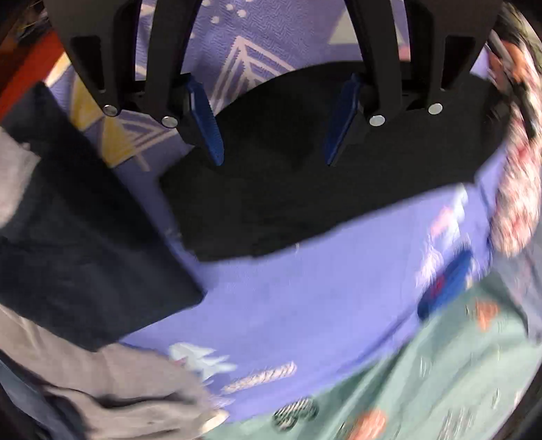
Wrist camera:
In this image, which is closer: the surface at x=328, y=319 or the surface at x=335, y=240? the surface at x=335, y=240
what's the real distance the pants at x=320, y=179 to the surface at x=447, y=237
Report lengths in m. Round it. 0.43 m
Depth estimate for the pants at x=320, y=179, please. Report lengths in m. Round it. 0.19 m
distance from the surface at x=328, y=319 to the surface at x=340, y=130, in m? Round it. 0.33 m
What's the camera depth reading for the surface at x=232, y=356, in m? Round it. 0.32 m
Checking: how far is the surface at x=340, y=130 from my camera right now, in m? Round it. 0.09 m
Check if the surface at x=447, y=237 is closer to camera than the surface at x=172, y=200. no
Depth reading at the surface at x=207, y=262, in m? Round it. 0.20 m
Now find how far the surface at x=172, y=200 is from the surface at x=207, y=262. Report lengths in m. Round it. 0.07 m
